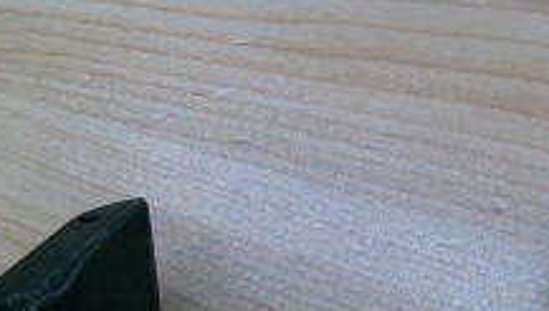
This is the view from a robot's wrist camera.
1. distance camera the surface at [56, 67]
Give it in cm.
roughly 13.5 cm
2. Is the surface at [489, 236] nearer the camera than the surface at [231, 8] is?
yes
3. Give me the depth of the surface at [304, 107]. Give it in cm.
roughly 12.3 cm
